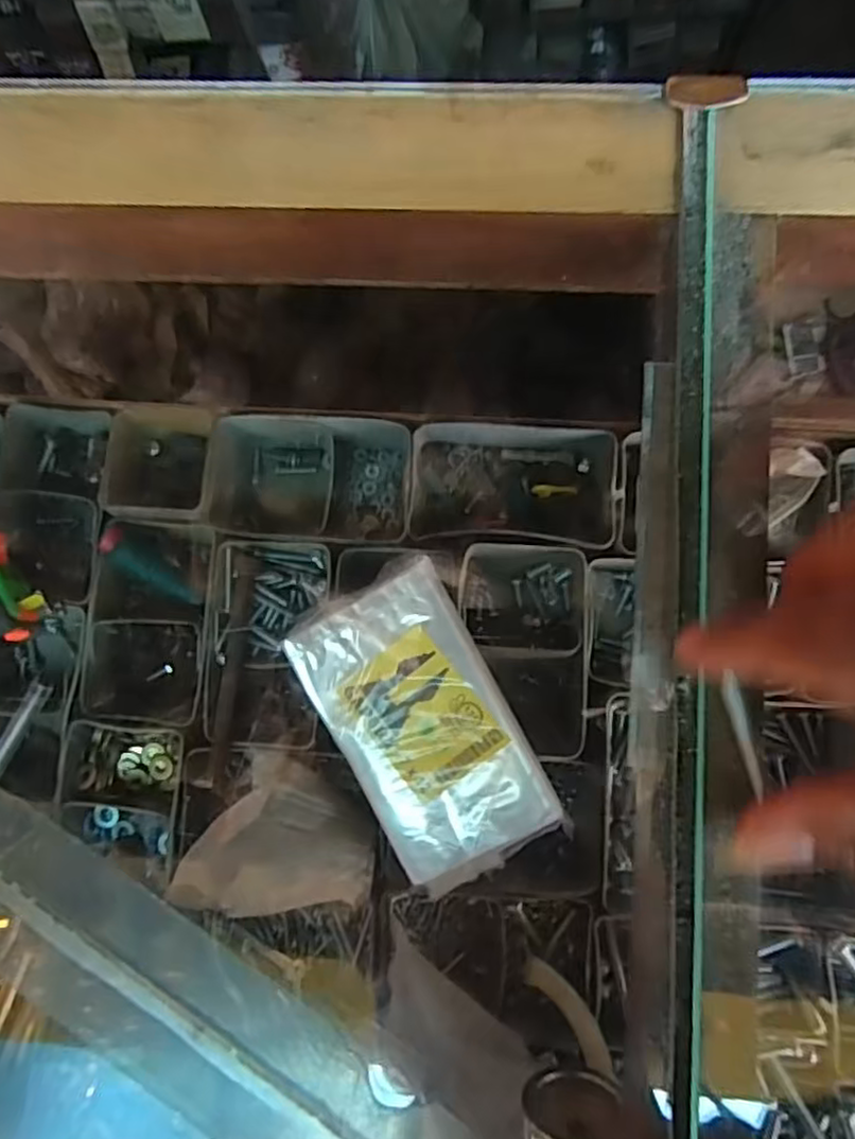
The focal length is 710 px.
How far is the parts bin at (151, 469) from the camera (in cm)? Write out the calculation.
Endpoints: (104, 462), (207, 462)
Actual size ~ 5.3 cm
Apparent size = 207 - 104 = 103 px
Depth = focal length * actual size / apparent size = 710 * 5.3 / 103 = 36.5 cm
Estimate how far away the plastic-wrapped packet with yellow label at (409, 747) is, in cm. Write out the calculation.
Endpoints: (351, 593), (499, 867)
Actual size ~ 13.5 cm
Apparent size = sqrt((499 - 351)**2 + (867 - 593)**2) = 311 px
Depth = focal length * actual size / apparent size = 710 * 13.5 / 311 = 30.8 cm
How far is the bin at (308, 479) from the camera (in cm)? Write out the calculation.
Endpoints: (209, 468), (410, 482)
Actual size ~ 10.3 cm
Apparent size = sqrt((410 - 209)**2 + (482 - 468)**2) = 201 px
Depth = focal length * actual size / apparent size = 710 * 10.3 / 201 = 36.4 cm
